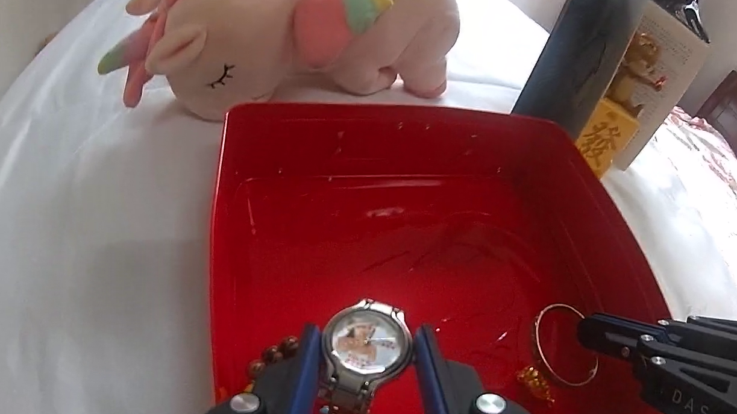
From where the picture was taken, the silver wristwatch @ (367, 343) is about 11 centimetres away.
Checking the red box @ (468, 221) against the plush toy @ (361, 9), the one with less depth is the plush toy.
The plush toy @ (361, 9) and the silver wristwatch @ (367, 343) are 23 centimetres apart.
